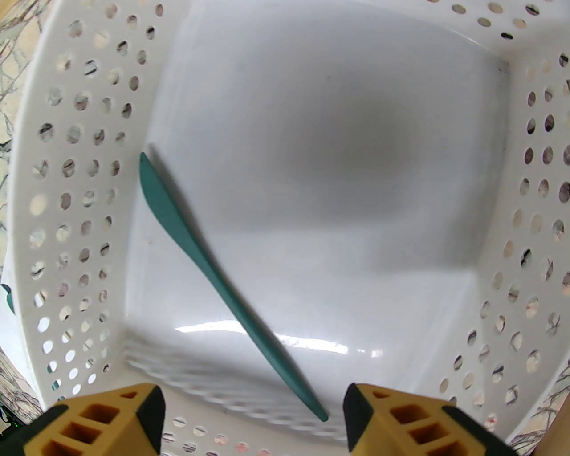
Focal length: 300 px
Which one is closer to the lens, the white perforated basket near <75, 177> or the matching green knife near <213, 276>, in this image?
the white perforated basket
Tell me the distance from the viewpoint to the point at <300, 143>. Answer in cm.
13.3cm
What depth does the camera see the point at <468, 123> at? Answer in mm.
109mm
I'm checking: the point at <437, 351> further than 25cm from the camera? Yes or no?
no
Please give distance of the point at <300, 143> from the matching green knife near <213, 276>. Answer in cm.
7.9cm
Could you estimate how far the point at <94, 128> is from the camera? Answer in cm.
11.0cm
